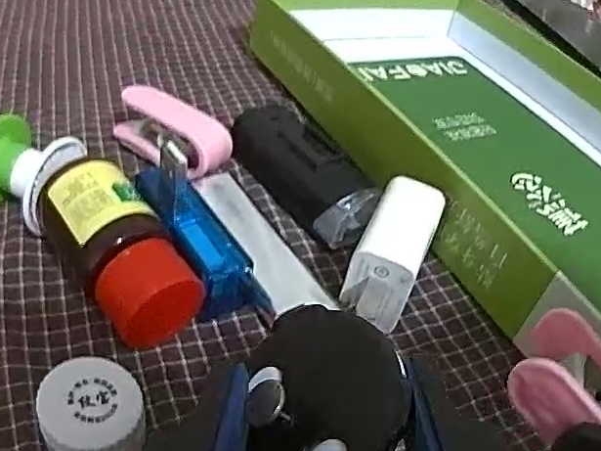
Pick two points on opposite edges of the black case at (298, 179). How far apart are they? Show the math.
Actual span ≈ 2.9 cm
Opposite edges: (276, 203), (331, 145)
Span in the image = √((331 - 276)² + (203 - 145)²) = 80 px
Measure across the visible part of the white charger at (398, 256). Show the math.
Actual span ≈ 2.0 cm
Opposite edges: (359, 239), (422, 266)
Span in the image = √((422 - 359)² + (266 - 239)²) = 69 px
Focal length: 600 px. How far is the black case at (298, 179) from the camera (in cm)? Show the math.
Depth = focal length × actual span / span in the image = 600 × 2.9 / 80 = 21.8 cm
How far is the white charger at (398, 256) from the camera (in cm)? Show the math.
Depth = focal length × actual span / span in the image = 600 × 2.0 / 69 = 17.4 cm
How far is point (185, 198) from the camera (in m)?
0.191
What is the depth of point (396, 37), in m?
0.354
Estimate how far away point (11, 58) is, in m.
0.273
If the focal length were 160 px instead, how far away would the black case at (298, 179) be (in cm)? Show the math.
Depth = focal length × actual span / span in the image = 160 × 2.9 / 80 = 5.8 cm
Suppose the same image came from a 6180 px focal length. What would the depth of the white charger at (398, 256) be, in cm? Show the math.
Depth = focal length × actual span / span in the image = 6180 × 2.0 / 69 = 179.1 cm
